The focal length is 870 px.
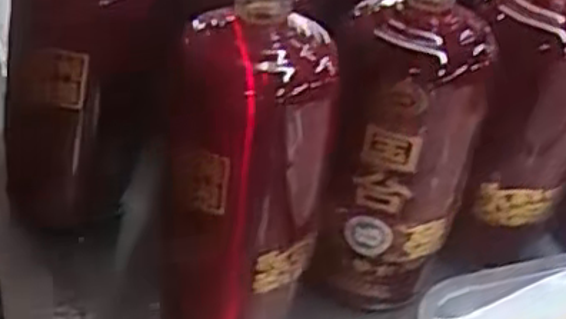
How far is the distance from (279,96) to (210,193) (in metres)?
0.06

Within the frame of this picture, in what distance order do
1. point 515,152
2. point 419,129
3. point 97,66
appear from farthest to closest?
1. point 97,66
2. point 515,152
3. point 419,129

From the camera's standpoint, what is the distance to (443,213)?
1.533 feet

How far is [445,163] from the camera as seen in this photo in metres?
0.45

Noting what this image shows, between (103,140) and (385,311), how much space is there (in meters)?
0.19

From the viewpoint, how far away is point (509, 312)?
499 millimetres

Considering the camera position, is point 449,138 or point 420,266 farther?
point 420,266

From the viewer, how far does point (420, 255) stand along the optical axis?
1.580 feet

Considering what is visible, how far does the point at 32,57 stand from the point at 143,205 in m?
0.13

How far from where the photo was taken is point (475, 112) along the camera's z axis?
1.486 feet

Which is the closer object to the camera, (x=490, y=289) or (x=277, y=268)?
(x=277, y=268)

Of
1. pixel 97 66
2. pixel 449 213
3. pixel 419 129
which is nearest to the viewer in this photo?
pixel 419 129

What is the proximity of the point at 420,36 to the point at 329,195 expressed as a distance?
0.10 m

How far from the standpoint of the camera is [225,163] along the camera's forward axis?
40.0cm

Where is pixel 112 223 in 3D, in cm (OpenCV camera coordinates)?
(-10.9, 4.1, 55.2)

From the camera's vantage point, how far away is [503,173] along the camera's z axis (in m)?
0.54

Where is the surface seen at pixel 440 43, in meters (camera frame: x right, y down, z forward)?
(0.078, -0.057, 0.431)

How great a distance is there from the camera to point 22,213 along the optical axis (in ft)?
1.79

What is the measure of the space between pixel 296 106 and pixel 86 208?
0.20m

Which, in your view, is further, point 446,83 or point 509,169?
point 509,169

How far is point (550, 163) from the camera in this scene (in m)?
0.54

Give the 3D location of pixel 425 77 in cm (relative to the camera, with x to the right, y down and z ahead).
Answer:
(7.0, -4.0, 43.3)

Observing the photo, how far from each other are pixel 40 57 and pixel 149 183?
0.351ft
